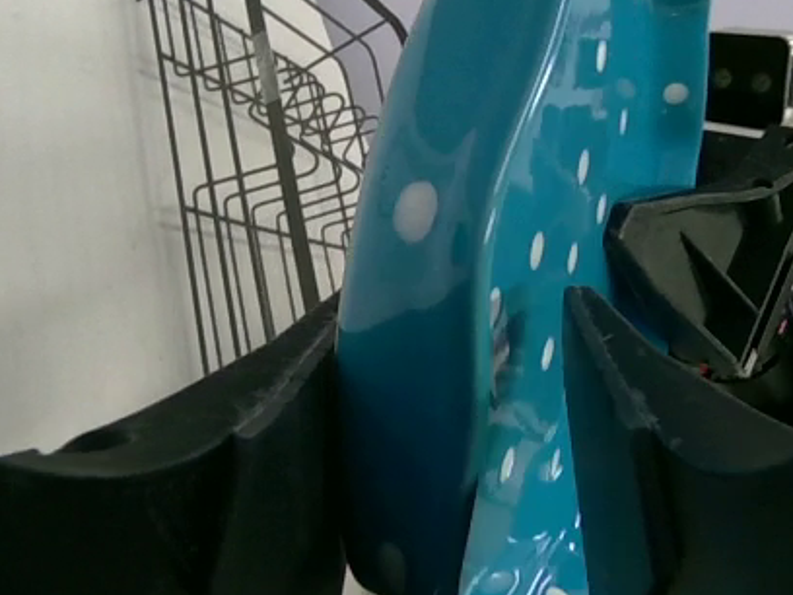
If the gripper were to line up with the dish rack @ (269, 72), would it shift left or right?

left

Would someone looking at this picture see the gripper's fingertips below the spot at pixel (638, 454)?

no

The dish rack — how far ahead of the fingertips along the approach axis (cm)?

25.5 centimeters

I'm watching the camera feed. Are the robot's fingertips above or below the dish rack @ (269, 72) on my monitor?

below

